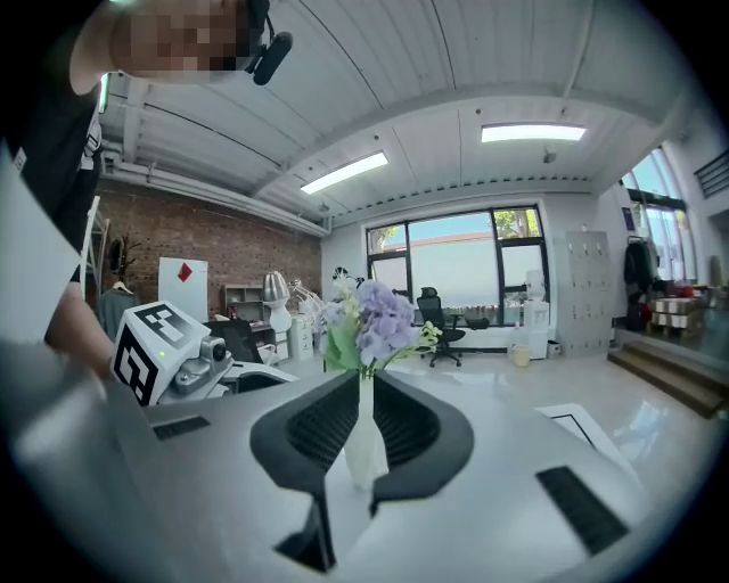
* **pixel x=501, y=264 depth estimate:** 99.8 in.
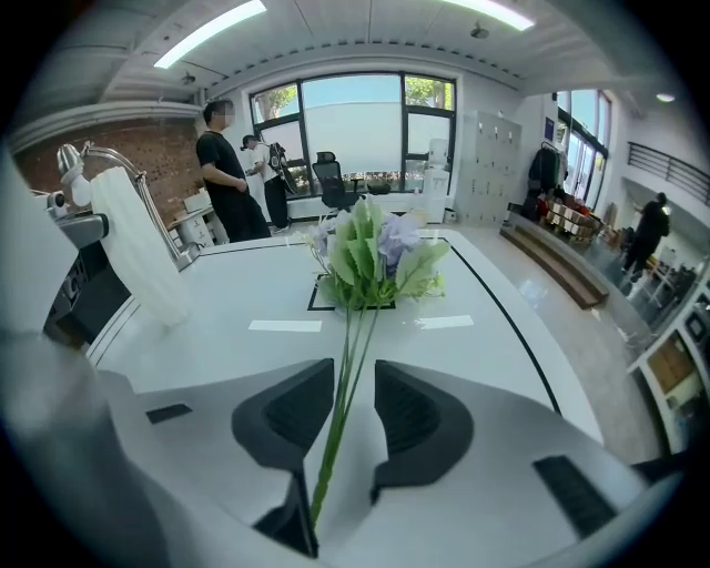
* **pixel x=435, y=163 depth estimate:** 78.5 in.
